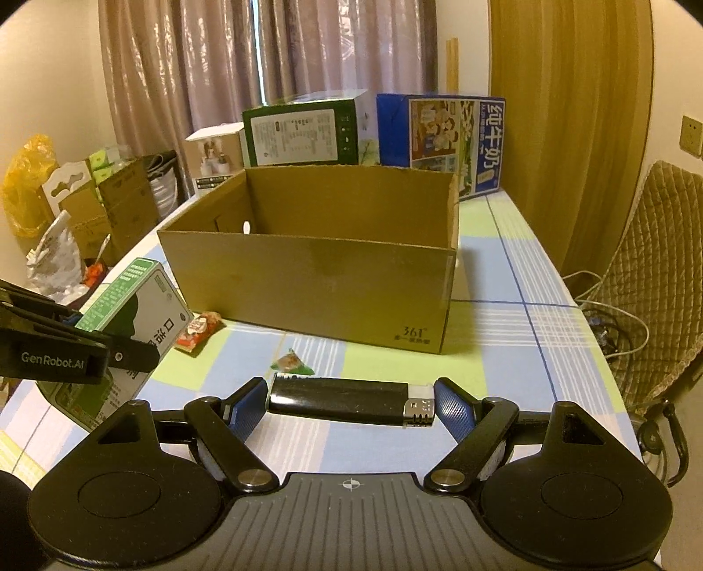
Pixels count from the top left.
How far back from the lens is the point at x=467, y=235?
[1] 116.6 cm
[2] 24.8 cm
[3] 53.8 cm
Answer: [3] 53.8 cm
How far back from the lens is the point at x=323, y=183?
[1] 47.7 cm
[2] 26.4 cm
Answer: [1] 47.7 cm
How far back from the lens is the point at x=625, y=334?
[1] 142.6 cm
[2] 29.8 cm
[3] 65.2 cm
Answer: [3] 65.2 cm
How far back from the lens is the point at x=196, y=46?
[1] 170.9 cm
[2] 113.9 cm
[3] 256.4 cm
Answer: [2] 113.9 cm
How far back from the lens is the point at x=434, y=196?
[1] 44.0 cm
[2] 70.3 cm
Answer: [1] 44.0 cm
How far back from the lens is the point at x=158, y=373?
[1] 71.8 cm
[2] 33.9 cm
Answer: [2] 33.9 cm
